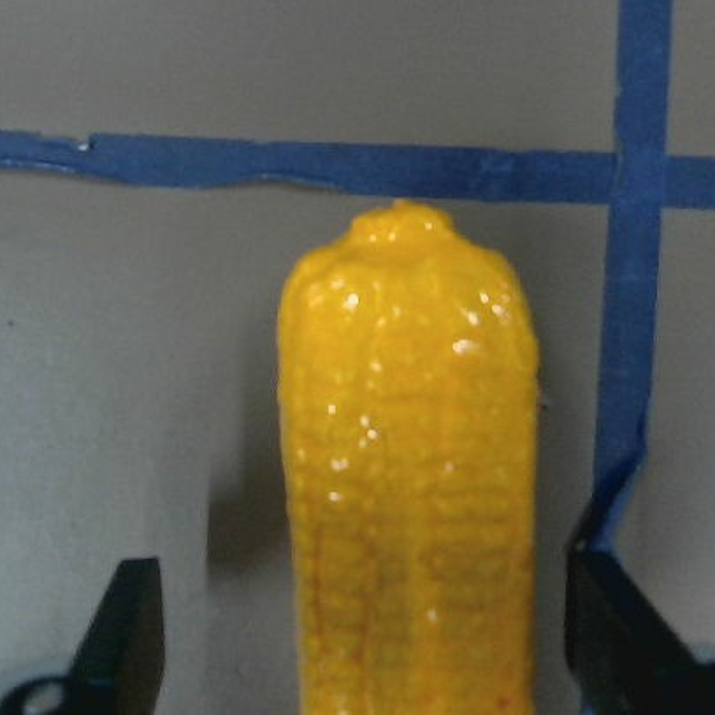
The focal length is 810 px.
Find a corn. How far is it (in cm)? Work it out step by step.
Position in the image: (408, 350)
Edges: (283, 457), (534, 457)
Span in pixels = 534 - 283 = 251 px
Physical span ≈ 3.9 cm
Depth = focal length · physical span / span in pixels = 810 · 3.9 / 251 = 12.6 cm
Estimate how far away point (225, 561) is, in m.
0.160
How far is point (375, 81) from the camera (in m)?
0.155
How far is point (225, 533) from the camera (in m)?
0.160
